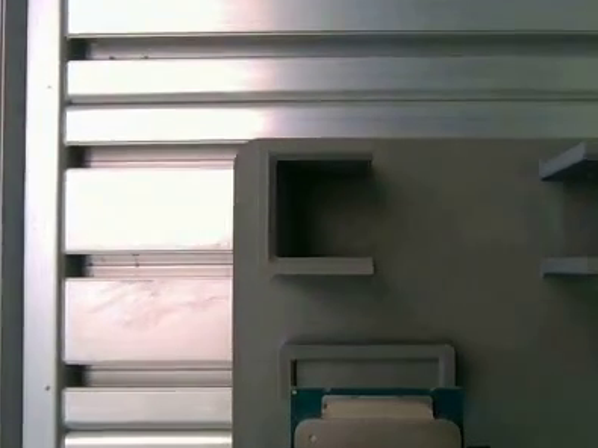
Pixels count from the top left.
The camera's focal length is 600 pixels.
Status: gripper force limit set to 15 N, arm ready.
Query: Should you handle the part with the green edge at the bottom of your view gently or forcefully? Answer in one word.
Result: Gently
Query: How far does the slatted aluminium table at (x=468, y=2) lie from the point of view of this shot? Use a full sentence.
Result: The slatted aluminium table at (x=468, y=2) has a depth from the camera of 21.9 cm.
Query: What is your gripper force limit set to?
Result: My gripper force limit is set to 15 N.
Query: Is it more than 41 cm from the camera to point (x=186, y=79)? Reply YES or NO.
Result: NO
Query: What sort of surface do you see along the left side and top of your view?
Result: It is a shiny, silver-coloured metal surface made of slats with grooves between them.
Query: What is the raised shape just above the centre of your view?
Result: A grey three-sided holder, open on the right
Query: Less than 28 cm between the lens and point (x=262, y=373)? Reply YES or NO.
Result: YES
